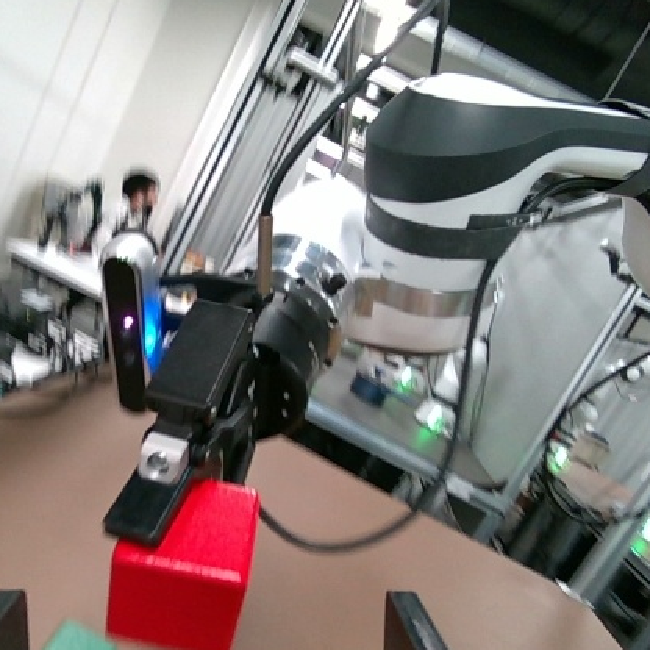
the red block located at (183, 569) distance from fingertips: 10.5 cm
